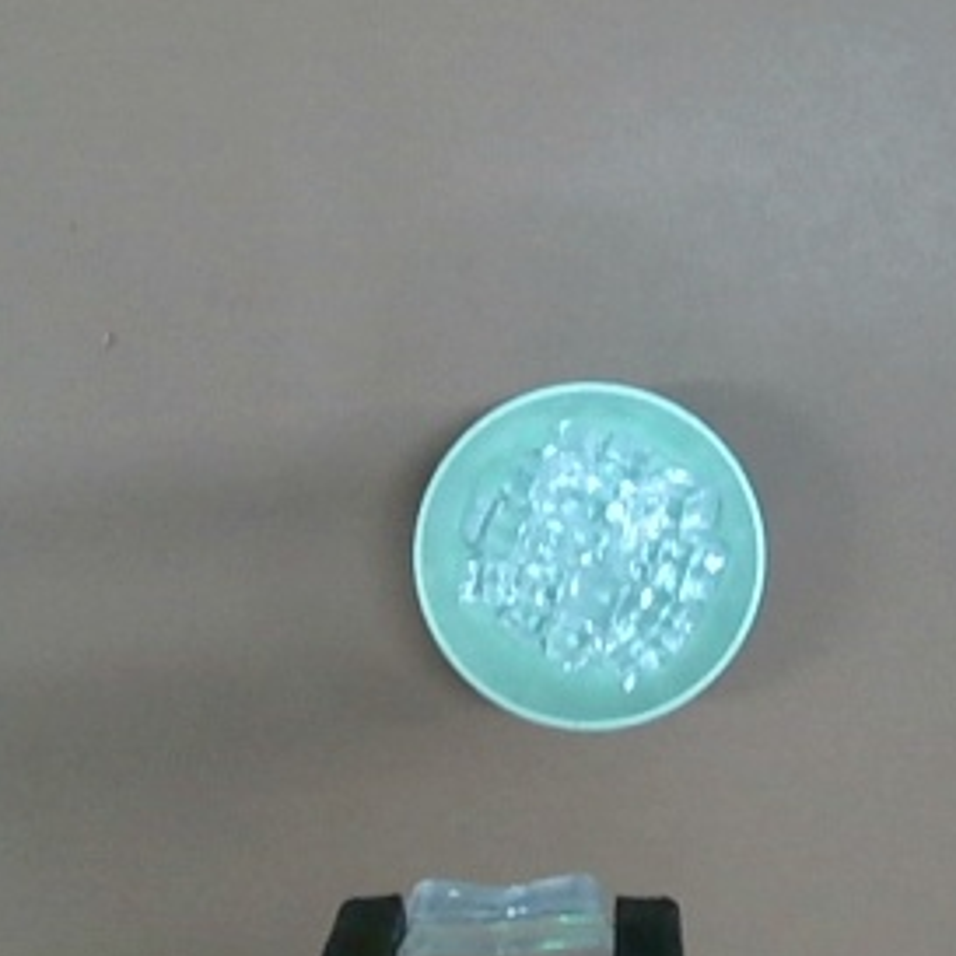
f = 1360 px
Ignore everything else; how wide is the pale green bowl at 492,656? 135 millimeters
